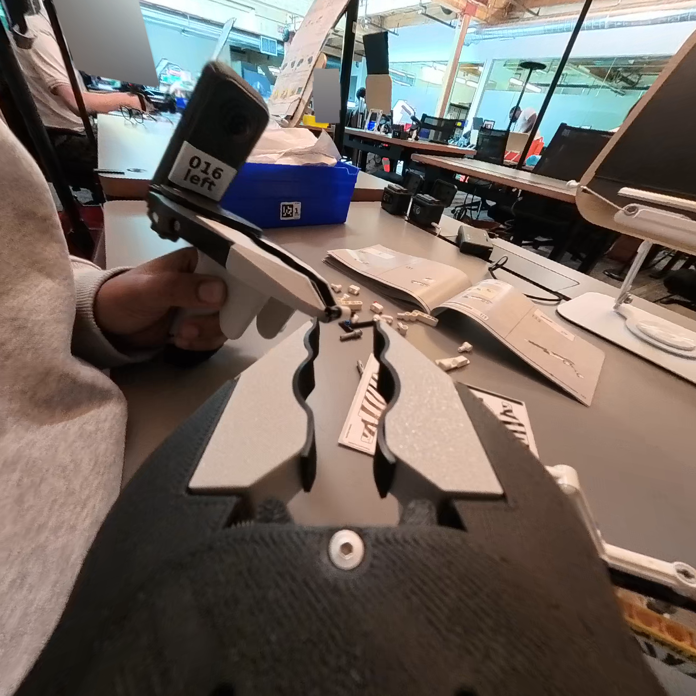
Find the depth of the blue bin near (290, 190). (Unit: cm) The blue bin near (290, 190) sits about 49.9 cm away.
How far from the camera would you say the open instruction booklet near (471, 301) is? (Unit: cm) Roughly 34.3 cm.
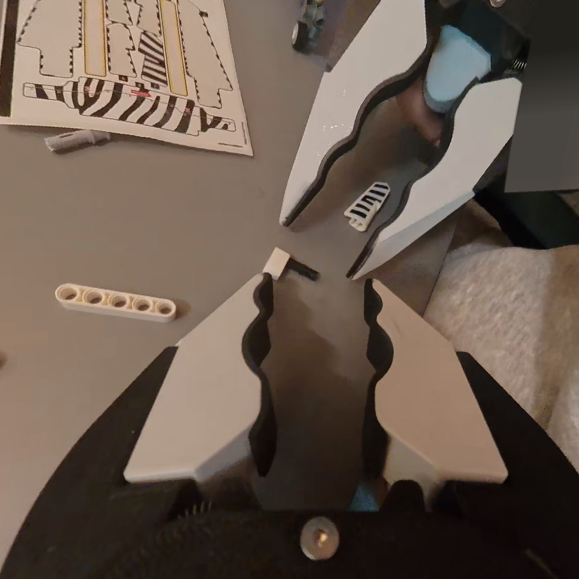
Find the depth of the grey table near (101, 216). (Unit: cm) The grey table near (101, 216) sits about 15.3 cm away.
How far from the camera would you say the zebra sticker sheet near (118, 40) is? (Unit: cm) Roughly 19.0 cm.
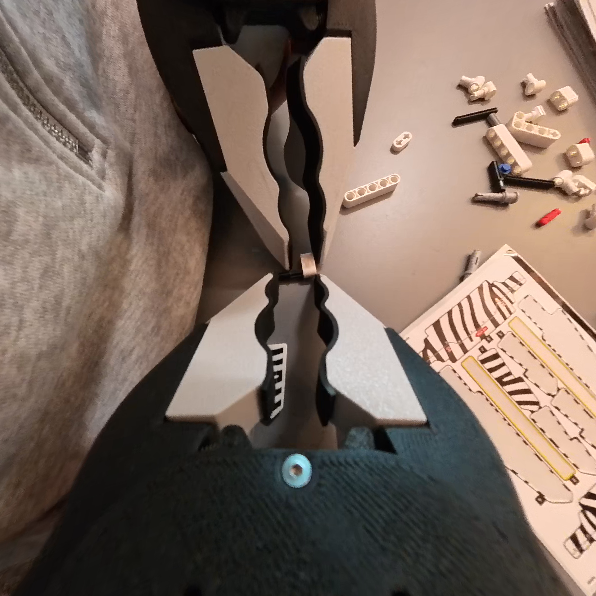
Find the depth of the point at (117, 60). (Unit: cm) The point at (117, 60) sits about 11.9 cm away.
How far from the camera would you say the short black pin near (289, 275) is? (Unit: cm) Roughly 15.4 cm.
